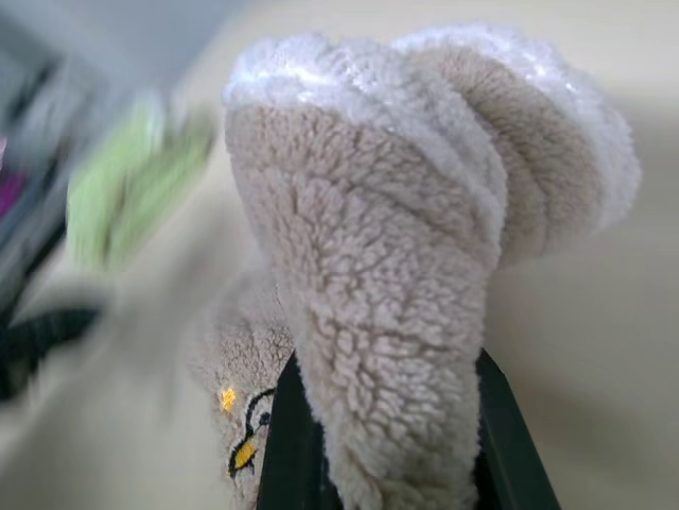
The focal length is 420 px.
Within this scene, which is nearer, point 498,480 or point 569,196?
point 498,480

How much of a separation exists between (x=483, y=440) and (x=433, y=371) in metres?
0.012

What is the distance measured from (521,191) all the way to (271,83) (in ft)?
0.164

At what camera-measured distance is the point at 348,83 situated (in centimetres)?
6.2

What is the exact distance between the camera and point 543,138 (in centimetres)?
7.8

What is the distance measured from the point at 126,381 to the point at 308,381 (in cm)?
25.2

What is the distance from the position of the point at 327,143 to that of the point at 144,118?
1.297 feet

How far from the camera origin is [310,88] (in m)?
0.063

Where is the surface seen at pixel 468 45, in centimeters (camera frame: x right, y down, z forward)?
(2.7, -4.3, 8.4)

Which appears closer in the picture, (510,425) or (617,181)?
(510,425)

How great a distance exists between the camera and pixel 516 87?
0.262ft

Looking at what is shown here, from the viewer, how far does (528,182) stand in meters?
0.079

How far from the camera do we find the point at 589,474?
9.6 centimetres

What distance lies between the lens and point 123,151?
39.2 cm

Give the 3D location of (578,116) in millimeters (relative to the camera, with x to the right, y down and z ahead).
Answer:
(46, -26, 78)

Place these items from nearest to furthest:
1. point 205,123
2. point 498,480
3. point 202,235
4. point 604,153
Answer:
point 498,480 → point 604,153 → point 202,235 → point 205,123

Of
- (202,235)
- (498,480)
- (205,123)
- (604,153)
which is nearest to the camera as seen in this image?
(498,480)

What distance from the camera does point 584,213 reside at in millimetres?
84

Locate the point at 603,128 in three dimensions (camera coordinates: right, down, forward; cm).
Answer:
(5.1, -2.4, 7.9)

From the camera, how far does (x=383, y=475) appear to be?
0.056m

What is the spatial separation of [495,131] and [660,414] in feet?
0.245

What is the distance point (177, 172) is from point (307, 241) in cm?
36.2
